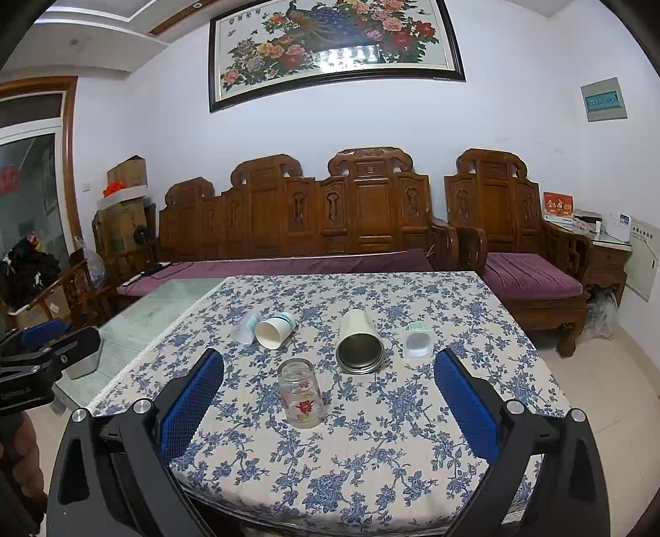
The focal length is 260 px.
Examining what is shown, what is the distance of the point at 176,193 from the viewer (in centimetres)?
181.1

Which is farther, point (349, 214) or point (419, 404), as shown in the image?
point (349, 214)

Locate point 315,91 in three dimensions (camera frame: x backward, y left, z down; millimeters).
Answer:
(-1431, 91, -1168)

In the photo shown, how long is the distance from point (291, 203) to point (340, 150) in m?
0.467

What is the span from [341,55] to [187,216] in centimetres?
164.5

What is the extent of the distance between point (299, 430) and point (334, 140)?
5.201ft

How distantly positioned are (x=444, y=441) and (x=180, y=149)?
7.705 ft

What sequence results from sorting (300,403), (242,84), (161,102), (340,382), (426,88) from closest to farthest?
(300,403), (340,382), (426,88), (242,84), (161,102)

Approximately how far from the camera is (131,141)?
1.778 m

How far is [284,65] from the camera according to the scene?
138.0 centimetres

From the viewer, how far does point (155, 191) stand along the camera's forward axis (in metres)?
1.879

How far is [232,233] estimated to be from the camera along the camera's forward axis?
5.734 feet

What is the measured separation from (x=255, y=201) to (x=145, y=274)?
0.992 meters

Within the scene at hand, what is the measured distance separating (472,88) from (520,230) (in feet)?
3.228

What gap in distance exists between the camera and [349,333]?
17.85 inches

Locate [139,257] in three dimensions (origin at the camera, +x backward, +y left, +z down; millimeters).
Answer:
(-1669, 1517, -105)

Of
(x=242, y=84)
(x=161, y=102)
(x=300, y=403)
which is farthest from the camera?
(x=161, y=102)

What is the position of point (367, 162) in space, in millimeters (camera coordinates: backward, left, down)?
(-1502, -230, -657)

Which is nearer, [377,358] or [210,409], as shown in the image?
[210,409]

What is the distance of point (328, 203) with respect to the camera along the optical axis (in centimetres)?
158.8

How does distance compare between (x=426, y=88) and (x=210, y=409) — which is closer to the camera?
(x=210, y=409)

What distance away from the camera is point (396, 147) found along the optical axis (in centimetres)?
145.7

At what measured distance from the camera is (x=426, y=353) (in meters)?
0.484
